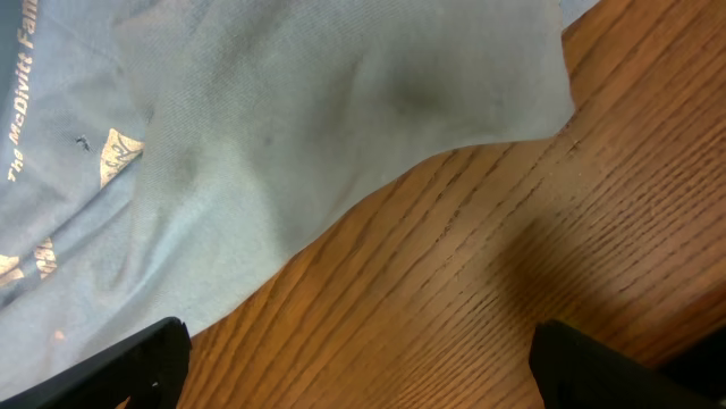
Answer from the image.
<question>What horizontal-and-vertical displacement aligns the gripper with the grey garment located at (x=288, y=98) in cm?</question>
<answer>3.0 centimeters to the left; 4.7 centimeters up.</answer>
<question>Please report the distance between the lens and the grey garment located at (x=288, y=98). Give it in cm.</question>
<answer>Approximately 15.3 centimeters.</answer>
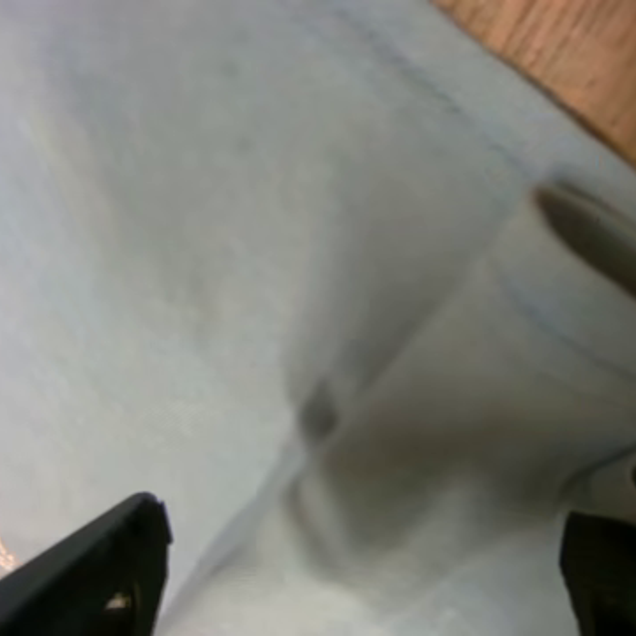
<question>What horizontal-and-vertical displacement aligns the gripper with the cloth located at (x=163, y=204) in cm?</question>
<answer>4.2 centimeters to the left; 4.3 centimeters up.</answer>
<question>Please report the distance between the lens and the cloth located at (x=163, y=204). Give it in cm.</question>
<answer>Approximately 12.0 centimeters.</answer>
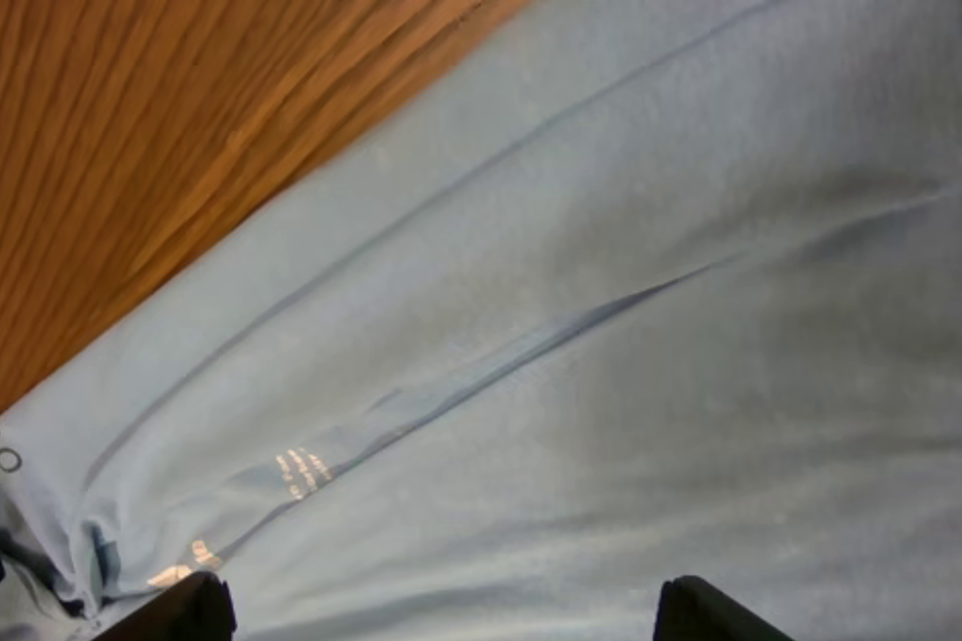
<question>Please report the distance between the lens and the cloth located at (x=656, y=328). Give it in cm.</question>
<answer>Approximately 19.7 centimeters.</answer>
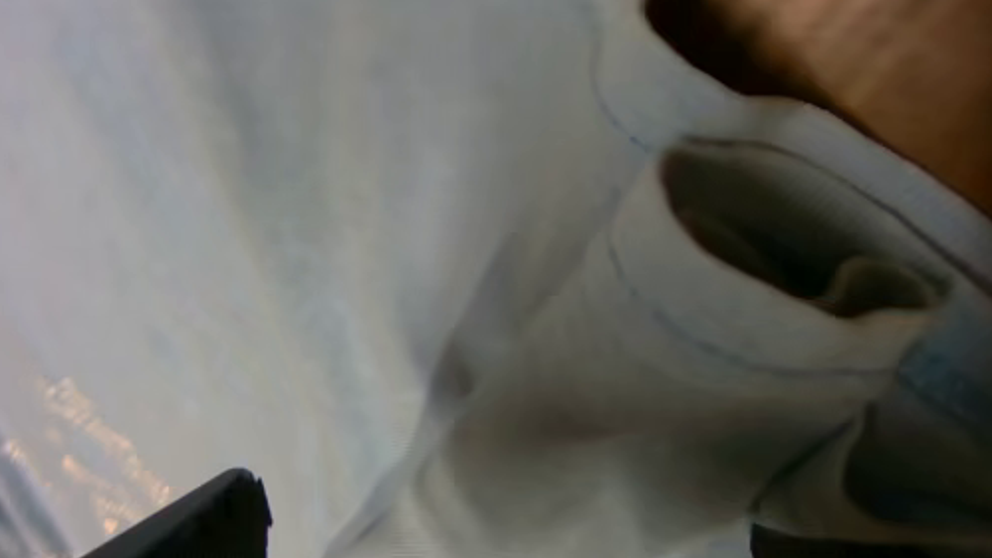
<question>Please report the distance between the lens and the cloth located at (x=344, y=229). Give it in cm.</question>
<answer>Approximately 12.3 centimeters.</answer>
